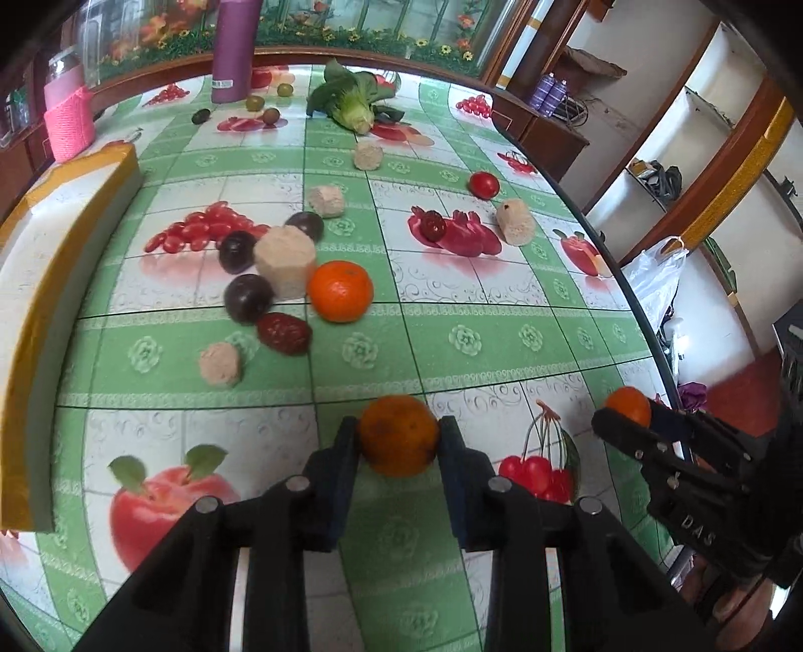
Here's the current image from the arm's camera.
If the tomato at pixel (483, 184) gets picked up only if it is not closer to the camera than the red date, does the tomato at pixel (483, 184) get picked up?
yes
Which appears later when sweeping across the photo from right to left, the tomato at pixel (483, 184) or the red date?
the red date
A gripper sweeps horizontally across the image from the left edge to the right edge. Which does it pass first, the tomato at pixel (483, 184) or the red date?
the red date
